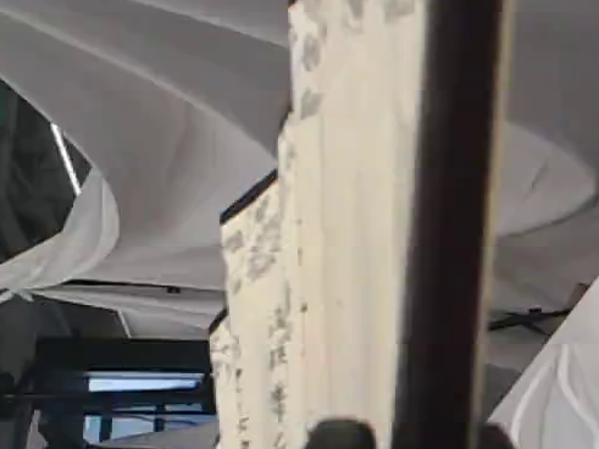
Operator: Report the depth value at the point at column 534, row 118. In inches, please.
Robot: 81.2 in
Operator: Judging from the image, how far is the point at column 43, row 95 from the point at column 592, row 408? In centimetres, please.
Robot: 157.0 cm
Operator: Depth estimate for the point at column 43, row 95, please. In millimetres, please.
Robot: 2087 mm
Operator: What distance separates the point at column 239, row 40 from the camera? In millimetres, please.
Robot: 1971 mm
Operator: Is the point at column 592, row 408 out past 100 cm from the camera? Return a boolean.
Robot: false
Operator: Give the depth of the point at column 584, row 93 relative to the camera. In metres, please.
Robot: 1.974 m
